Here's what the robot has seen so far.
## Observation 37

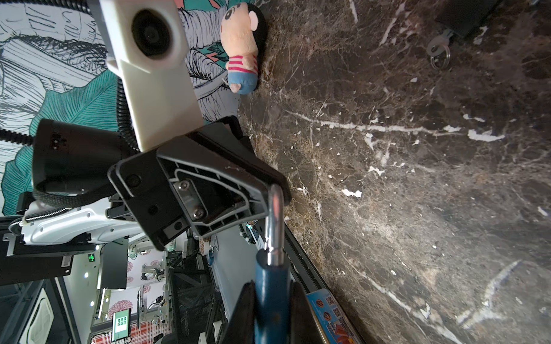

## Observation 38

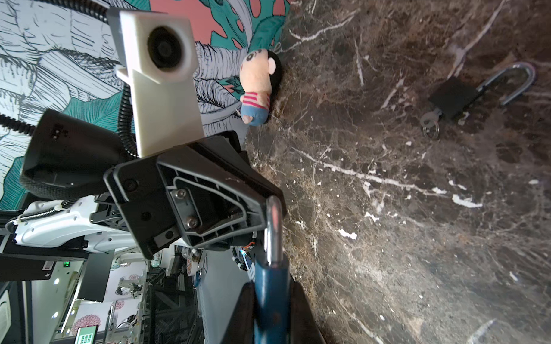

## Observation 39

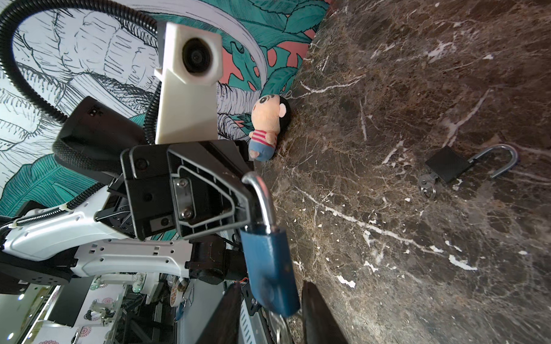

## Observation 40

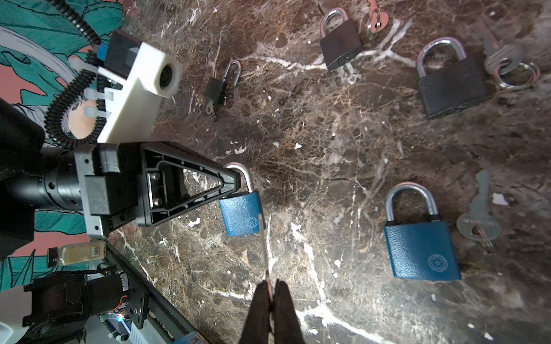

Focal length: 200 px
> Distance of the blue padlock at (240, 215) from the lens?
17.9cm.
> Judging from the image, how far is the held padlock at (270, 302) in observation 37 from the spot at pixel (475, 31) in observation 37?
24.9cm.
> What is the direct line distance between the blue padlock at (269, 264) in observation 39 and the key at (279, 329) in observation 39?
34.5cm.
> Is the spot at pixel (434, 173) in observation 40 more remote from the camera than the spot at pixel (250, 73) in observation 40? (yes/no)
No.
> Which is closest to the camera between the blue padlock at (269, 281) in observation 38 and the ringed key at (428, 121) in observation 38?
The blue padlock.
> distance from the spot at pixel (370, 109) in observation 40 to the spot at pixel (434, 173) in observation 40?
6.7cm.
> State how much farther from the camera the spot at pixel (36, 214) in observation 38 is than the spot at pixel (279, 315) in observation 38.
21.4cm.
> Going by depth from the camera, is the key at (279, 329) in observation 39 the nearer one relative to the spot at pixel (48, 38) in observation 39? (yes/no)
Yes.
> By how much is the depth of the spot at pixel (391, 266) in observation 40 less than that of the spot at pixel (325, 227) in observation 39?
20.3cm.
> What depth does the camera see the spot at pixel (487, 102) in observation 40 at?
13.6cm.
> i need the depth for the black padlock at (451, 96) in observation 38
21.0cm.
